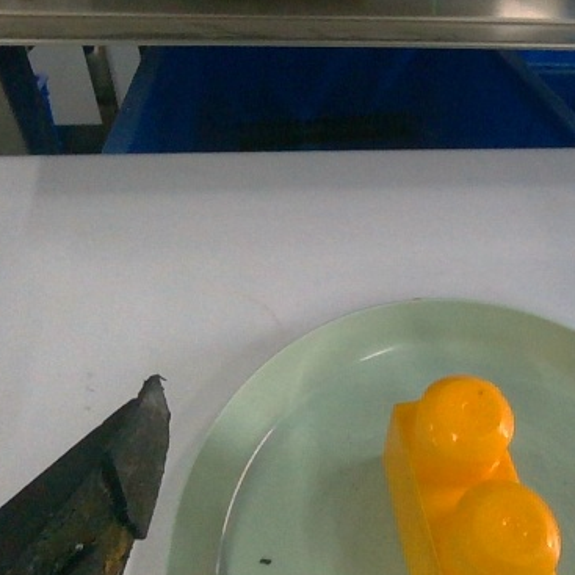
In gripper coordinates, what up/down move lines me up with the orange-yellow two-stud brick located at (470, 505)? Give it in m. down by 0.056 meters
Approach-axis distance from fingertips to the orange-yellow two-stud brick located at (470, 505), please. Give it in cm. 3.2 centimeters
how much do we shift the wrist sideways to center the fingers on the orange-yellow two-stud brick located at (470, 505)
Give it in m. right by 0.015 meters
